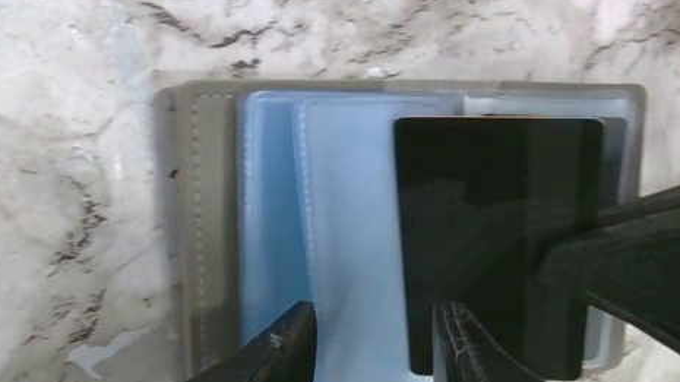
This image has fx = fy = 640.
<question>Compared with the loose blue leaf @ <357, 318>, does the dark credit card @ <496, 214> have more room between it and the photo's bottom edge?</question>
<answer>yes</answer>
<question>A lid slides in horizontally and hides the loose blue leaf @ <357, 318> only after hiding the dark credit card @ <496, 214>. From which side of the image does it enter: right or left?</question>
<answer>right</answer>
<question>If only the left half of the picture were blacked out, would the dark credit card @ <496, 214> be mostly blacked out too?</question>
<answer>no</answer>
